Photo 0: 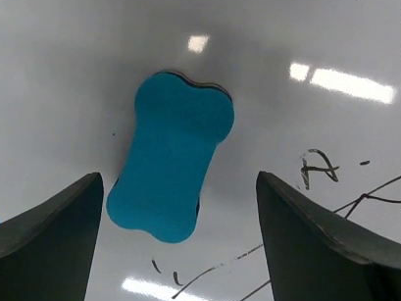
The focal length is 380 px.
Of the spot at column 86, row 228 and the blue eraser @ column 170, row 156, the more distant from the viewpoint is the blue eraser @ column 170, row 156.
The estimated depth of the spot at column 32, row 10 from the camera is 0.166 meters.
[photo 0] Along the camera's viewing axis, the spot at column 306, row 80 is 0.166 meters out.
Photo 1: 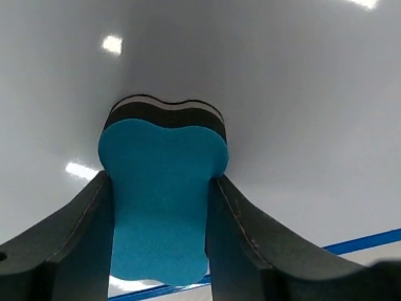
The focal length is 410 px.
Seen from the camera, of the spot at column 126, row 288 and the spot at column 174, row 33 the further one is the spot at column 126, row 288.
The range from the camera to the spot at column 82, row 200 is 0.110 meters.
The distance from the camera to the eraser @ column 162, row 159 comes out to 0.134 meters.
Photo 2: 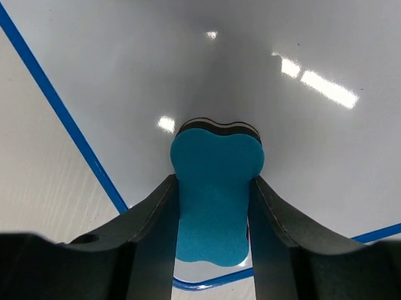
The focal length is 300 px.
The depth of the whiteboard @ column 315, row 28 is 0.125 meters.
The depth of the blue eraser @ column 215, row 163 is 0.136 meters.
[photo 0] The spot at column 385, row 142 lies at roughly 0.172 meters from the camera.
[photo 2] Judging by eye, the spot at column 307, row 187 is 0.153 meters from the camera.
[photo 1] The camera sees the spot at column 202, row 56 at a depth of 0.127 meters.
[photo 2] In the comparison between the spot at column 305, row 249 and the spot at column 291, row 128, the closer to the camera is the spot at column 305, row 249.
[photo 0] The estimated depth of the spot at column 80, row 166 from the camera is 0.186 meters.
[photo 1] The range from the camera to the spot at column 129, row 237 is 0.146 meters.
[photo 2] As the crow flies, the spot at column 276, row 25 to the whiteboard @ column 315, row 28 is 0.016 meters.
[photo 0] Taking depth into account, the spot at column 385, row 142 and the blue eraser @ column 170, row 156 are 0.095 meters apart.
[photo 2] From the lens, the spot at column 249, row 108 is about 0.141 meters away.
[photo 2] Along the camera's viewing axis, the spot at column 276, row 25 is 0.126 meters out.
